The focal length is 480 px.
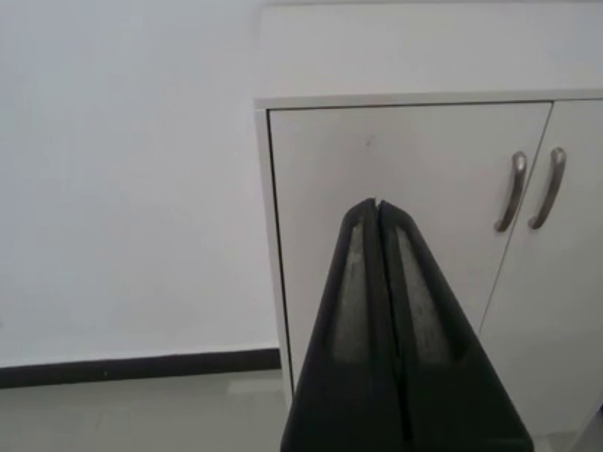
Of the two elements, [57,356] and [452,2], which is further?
[57,356]

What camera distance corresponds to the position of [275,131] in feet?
1.206

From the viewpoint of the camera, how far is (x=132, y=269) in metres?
0.822

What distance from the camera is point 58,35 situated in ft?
1.949

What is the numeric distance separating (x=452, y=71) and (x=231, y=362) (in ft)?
2.499

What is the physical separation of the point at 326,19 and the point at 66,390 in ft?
2.895

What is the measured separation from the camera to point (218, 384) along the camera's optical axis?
0.983 metres

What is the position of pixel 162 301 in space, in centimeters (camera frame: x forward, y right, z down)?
(87.3, -24.8, 13.6)

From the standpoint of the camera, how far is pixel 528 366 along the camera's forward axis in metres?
0.618

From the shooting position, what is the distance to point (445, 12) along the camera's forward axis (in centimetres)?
54.0

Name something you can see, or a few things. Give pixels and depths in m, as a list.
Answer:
- white cabinet (515, 159): 0.403 m
- handles (554, 185): 0.416 m

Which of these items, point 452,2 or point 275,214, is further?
point 452,2

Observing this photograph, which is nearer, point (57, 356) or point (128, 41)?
point (128, 41)

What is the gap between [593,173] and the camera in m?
0.423

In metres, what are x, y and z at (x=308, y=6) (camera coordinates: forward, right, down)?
(0.567, 0.009, -0.258)

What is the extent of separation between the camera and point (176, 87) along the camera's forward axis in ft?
2.081

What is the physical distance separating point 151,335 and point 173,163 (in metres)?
0.387

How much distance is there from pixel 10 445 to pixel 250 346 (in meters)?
0.472
